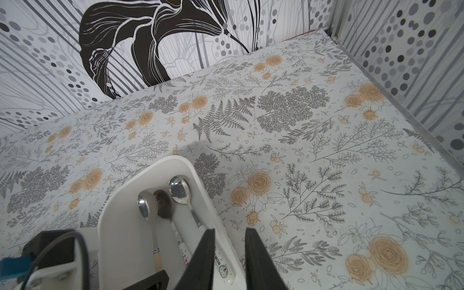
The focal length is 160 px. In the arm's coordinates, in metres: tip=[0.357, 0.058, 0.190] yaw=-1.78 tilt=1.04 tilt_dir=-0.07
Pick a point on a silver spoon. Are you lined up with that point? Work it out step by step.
Silver spoon: at (179, 188)
Going straight down, the gripper lands at: (256, 248)
Gap right in the picture ≈ -0.126 m
Gap up in the picture ≈ 0.083 m
Picture right, in the arm's axes = (cos(yaw), sin(yaw)) = (cos(-1.78), sin(-1.78)) = (-0.208, -0.978)
Picture up, in the arm's axes = (-sin(yaw), cos(yaw)) = (0.978, -0.208)
Move = gap right × picture right + gap up × picture up = -0.126 × (-0.208, -0.978) + 0.083 × (0.978, -0.208) = (0.107, 0.106) m
Target = tip + move = (0.357, 0.058) + (0.107, 0.106) = (0.464, 0.164) m
Length of the move = √(0.107² + 0.106²) = 0.151 m
Lined up (within 0.02 m)? 0.151 ≥ 0.02, so no
